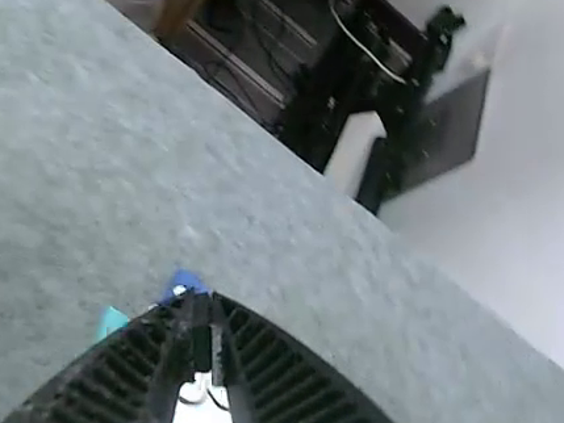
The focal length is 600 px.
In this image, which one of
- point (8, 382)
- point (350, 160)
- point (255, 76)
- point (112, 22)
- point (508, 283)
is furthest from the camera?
point (255, 76)

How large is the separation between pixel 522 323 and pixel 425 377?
1.096 feet

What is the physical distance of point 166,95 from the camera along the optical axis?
412mm

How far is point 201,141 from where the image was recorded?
0.415m

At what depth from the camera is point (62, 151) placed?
1.182 ft

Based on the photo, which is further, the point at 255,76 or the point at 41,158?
the point at 255,76

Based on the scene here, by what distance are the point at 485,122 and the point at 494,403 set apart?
60.9 cm

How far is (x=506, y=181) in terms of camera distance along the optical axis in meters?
0.872

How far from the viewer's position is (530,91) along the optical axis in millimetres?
934

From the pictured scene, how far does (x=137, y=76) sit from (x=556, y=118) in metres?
0.661

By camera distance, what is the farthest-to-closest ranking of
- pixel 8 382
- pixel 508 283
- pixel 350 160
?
pixel 350 160 → pixel 508 283 → pixel 8 382

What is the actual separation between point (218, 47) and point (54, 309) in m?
1.066

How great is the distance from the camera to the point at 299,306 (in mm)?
411

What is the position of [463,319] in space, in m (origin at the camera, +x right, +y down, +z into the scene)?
(0.143, 0.086, 0.482)

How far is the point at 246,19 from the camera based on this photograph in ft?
4.509

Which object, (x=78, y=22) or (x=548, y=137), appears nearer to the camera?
(x=78, y=22)

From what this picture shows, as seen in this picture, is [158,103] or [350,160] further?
[350,160]

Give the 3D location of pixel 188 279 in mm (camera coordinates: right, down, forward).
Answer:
(-59, 43, 373)

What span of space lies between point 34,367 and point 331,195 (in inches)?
9.56

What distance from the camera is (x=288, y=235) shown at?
1.395 feet

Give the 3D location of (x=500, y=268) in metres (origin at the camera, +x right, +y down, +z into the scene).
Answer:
(0.283, 0.074, 0.797)

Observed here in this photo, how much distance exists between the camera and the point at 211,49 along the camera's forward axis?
4.258 feet

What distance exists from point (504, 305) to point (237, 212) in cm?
48.1
